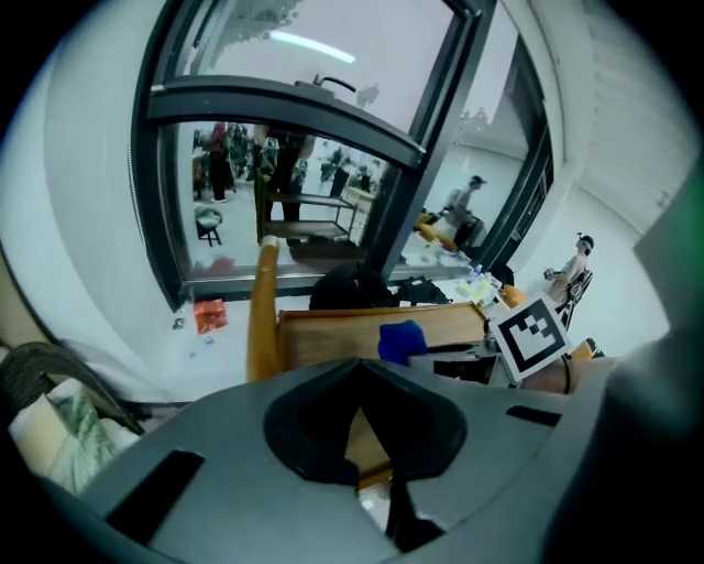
depth of the table at (329, 329)
(1) 57.3 centimetres
(2) 103.8 centimetres
(3) 188.2 centimetres
(4) 31.6 centimetres
Answer: 4
How far does the cloth at (402, 339) lie from the point of view of this shot?
(1) 42.2 centimetres
(2) 22.4 centimetres
Answer: 2
Need depth of the point at (245, 299) from the camera.
(1) 111.7 centimetres
(2) 60.1 centimetres
Answer: 2
